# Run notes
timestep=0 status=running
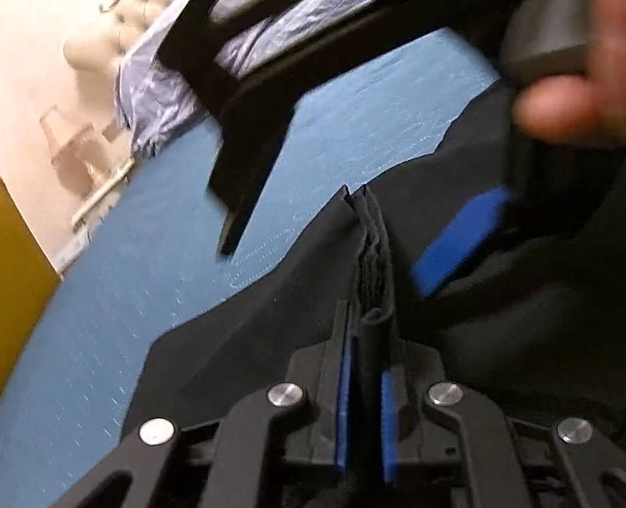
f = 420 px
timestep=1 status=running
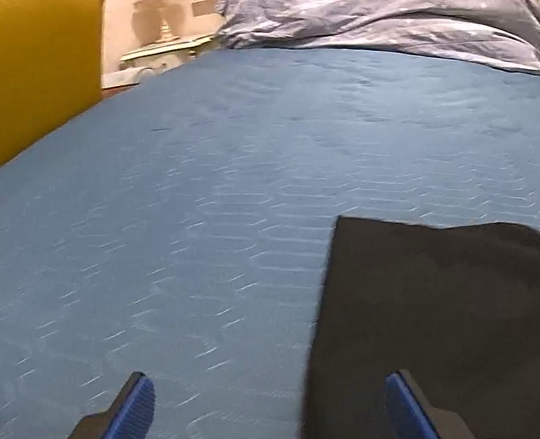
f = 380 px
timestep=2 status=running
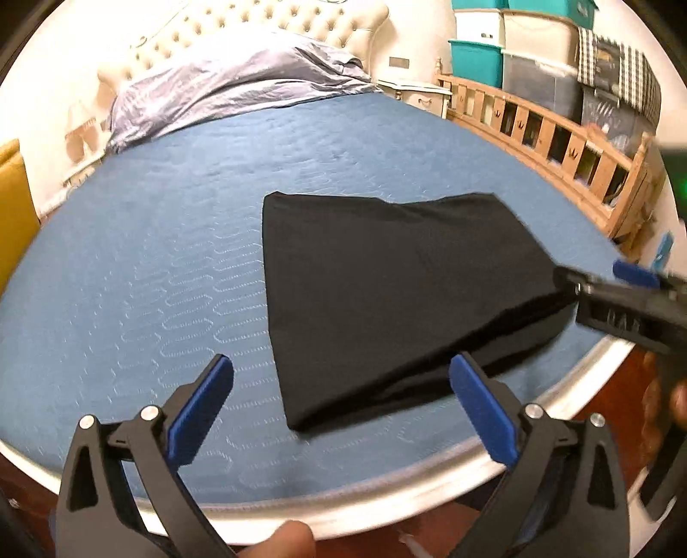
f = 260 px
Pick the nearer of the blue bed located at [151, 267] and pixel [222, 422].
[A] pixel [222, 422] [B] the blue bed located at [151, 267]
A

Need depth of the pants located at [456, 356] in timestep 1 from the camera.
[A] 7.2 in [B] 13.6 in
A

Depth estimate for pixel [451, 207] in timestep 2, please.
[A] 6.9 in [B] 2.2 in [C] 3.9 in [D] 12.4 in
D

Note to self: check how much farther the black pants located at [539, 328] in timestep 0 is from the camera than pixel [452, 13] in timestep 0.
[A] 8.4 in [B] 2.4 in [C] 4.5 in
B

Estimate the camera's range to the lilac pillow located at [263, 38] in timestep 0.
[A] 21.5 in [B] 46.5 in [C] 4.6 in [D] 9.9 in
B

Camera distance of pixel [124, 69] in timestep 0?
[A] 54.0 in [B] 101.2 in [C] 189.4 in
A

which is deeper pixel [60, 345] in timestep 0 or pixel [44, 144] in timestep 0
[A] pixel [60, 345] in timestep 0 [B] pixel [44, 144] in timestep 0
B

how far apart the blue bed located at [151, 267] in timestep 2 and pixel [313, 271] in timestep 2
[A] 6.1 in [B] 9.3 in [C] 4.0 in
B

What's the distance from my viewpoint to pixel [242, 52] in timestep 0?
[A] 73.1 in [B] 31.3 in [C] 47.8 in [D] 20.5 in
C

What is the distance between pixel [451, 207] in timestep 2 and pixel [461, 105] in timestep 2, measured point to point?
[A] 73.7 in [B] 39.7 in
A

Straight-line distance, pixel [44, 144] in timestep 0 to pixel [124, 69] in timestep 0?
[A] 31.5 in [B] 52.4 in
A

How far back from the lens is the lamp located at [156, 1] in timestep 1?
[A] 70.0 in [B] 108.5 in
A

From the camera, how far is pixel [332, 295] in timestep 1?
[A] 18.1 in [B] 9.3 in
B

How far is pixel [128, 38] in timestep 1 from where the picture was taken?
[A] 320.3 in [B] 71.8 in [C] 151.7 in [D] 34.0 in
B

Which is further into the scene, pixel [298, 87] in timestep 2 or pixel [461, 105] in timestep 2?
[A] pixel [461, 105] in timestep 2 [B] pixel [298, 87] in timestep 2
A

